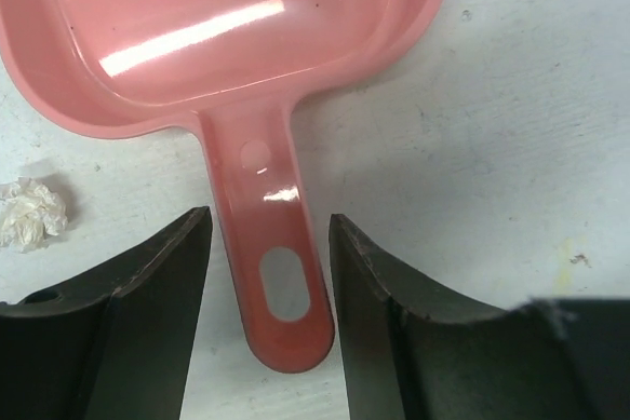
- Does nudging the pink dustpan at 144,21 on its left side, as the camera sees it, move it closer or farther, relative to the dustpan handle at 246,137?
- Closer.
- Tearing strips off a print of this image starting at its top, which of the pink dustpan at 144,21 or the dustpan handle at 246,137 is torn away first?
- The pink dustpan.
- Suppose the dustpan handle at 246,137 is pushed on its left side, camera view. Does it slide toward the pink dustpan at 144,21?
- No.
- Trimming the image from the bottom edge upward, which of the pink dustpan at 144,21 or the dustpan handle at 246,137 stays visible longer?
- The pink dustpan.
